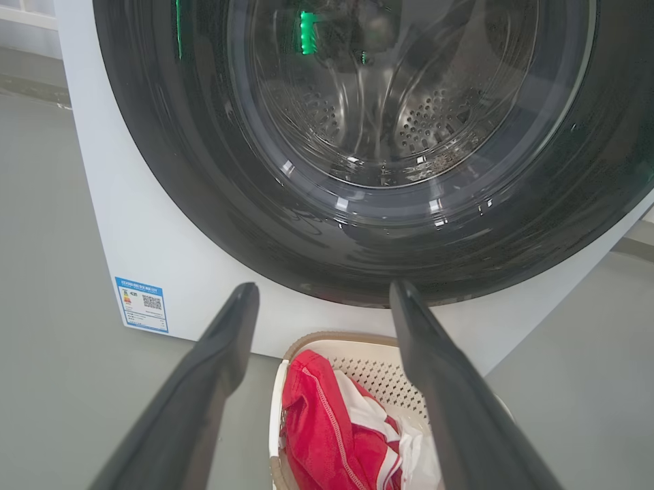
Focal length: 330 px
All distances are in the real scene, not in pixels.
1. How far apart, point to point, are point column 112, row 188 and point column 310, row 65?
about 26.6 centimetres
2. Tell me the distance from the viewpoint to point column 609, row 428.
about 63.8 centimetres
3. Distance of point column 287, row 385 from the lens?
about 40.5 centimetres
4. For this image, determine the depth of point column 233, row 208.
about 34.9 centimetres
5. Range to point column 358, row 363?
about 51.5 centimetres
